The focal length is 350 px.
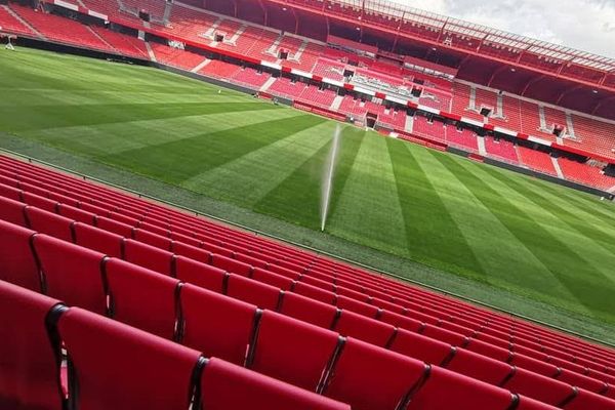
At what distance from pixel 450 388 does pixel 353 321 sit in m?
1.20

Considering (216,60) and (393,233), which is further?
(216,60)

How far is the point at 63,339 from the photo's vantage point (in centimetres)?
171

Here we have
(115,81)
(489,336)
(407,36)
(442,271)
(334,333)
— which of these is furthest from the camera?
(407,36)

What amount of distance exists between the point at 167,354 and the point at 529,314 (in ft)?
36.1

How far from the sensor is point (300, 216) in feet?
39.1

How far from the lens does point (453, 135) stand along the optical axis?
1821 inches

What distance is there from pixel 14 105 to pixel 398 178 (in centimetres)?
1855

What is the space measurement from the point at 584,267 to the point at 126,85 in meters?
29.0

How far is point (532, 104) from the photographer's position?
49844mm

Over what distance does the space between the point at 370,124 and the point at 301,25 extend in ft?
67.1

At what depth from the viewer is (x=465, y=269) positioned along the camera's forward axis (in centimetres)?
1166

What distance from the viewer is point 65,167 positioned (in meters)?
10.5

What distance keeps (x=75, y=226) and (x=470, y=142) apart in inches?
1919

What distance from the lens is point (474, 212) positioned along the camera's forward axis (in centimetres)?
1788

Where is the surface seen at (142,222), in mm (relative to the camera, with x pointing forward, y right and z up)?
(5672, -2671, -291)

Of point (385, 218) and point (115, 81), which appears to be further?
point (115, 81)

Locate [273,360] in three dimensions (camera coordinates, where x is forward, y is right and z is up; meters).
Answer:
(2.50, -0.25, -1.11)

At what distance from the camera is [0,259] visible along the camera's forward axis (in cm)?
277

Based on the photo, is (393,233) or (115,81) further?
(115,81)

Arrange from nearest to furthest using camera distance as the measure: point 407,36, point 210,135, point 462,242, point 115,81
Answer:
point 462,242 → point 210,135 → point 115,81 → point 407,36

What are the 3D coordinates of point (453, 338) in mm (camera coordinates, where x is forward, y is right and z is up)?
(4367, 1826, -1672)

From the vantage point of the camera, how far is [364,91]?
49219mm
